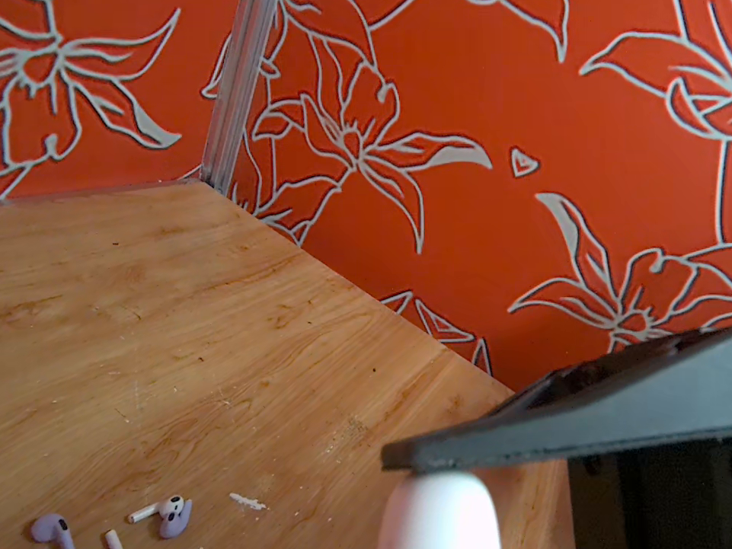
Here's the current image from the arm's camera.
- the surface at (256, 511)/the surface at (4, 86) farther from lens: surface at (4, 86)
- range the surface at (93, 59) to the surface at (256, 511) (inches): 21
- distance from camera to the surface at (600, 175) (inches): 25
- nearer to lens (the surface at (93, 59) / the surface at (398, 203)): surface at (93, 59)
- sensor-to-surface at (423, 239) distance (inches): 31
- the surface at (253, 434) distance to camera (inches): 19
